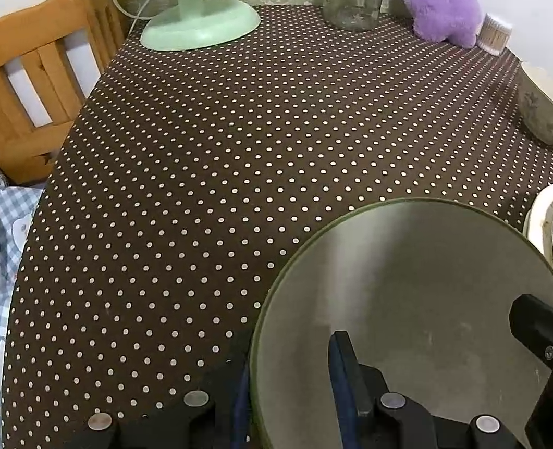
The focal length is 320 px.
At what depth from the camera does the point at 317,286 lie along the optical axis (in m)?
0.12

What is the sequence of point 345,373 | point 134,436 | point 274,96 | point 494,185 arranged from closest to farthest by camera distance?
point 134,436 → point 345,373 → point 494,185 → point 274,96

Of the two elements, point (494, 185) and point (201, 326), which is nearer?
point (201, 326)

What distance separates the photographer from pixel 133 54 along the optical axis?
35.3 cm

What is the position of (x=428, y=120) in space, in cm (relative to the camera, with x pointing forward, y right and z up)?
(28.0, 14.8, 10.6)

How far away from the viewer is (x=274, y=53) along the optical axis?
33.9 cm

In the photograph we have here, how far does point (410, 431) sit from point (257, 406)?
0.04m

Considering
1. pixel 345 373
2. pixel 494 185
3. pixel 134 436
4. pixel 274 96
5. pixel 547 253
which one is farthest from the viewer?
pixel 274 96

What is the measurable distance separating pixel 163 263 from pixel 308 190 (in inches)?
4.38

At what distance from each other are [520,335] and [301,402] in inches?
3.60

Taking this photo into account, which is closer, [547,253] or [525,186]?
[547,253]

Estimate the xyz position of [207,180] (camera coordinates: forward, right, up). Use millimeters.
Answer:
(231, -50, 33)

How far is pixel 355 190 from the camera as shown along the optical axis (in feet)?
0.74

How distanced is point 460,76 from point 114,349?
0.47 m

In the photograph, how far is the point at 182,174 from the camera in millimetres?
234

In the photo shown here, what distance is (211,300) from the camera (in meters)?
0.18

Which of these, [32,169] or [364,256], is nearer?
[364,256]

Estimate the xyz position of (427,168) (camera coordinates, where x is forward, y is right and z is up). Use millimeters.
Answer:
(243, 124, 49)

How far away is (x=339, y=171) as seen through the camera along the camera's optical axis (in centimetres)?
23.7

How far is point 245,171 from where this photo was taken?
23.6 cm

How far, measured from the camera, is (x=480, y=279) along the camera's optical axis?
0.377ft

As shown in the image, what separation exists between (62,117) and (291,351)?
27.55 inches

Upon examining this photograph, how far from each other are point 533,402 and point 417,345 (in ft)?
0.20
